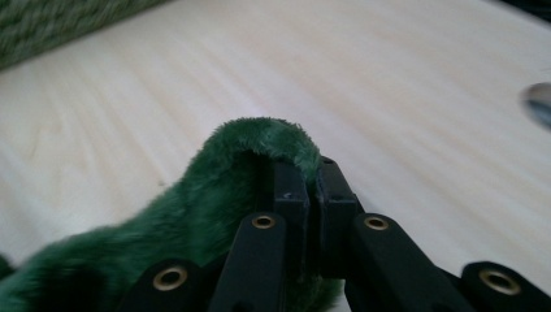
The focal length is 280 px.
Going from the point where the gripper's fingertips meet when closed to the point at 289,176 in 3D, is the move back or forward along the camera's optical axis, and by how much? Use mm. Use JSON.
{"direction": "back", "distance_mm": 24}

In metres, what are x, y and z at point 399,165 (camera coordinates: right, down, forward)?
(0.074, 0.006, 0.168)

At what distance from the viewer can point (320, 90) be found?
7.85 inches

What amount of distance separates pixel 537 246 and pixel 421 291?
0.146m

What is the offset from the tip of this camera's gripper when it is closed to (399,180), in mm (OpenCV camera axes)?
(63, 7, 51)

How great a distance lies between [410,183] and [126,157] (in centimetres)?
17.0

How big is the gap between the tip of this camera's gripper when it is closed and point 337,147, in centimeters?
7.0

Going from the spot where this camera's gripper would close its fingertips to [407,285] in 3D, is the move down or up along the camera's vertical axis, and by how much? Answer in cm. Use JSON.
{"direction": "down", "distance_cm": 1.7}

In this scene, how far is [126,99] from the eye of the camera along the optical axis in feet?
0.648

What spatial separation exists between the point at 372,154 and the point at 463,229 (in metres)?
0.062

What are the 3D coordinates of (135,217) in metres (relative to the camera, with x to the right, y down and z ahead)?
(-0.076, 0.034, 0.154)

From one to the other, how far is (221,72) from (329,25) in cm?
10.1

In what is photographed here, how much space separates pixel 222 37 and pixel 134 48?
2.79 inches

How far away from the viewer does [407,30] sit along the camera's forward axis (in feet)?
0.761

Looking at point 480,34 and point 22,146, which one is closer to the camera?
point 22,146

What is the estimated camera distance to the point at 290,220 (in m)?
0.077

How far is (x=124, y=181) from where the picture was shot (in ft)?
0.541

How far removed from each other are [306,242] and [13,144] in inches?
8.05

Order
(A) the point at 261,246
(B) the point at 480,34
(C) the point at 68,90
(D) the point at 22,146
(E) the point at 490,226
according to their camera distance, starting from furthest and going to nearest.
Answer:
(B) the point at 480,34 → (C) the point at 68,90 → (D) the point at 22,146 → (E) the point at 490,226 → (A) the point at 261,246

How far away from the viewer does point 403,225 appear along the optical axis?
0.493 feet

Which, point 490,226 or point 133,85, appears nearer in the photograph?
point 490,226

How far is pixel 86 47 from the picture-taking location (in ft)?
0.742

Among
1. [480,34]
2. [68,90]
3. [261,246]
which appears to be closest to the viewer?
[261,246]

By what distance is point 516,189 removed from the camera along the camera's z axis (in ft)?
0.524

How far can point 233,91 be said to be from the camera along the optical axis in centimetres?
20.0

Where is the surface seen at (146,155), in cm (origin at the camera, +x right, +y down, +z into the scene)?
(-7.9, 0.0, 17.4)

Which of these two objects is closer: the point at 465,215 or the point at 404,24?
the point at 465,215
